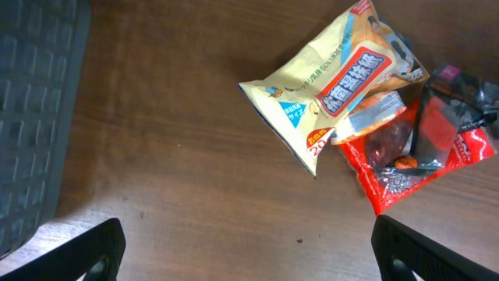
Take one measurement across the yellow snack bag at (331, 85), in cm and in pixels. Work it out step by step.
Actual size ≈ 17.6 cm
Opposite edges: (274, 131), (394, 35)
Size in pixels = √((394 − 274)² + (131 − 35)²) = 154 px
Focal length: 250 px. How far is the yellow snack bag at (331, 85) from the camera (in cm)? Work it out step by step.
Distance = focal length × actual size ÷ size in pixels = 250 × 17.6 ÷ 154 = 28.6 cm
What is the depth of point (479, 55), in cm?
32.3
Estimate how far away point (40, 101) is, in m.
0.258
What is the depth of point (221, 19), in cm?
32.8
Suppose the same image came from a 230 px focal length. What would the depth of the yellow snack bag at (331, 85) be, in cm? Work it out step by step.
Distance = focal length × actual size ÷ size in pixels = 230 × 17.6 ÷ 154 = 26.3 cm
